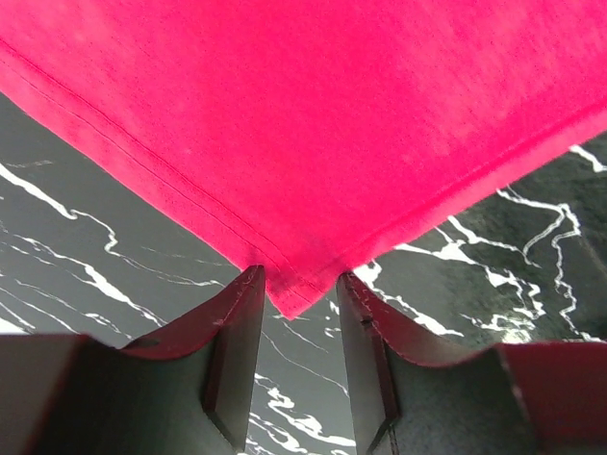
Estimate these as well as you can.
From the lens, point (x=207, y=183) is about 13 centimetres away.
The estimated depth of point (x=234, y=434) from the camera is 9 centimetres.
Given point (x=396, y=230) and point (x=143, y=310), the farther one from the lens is point (x=143, y=310).
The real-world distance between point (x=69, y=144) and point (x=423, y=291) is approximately 15 centimetres.
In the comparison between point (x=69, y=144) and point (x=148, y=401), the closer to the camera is point (x=148, y=401).
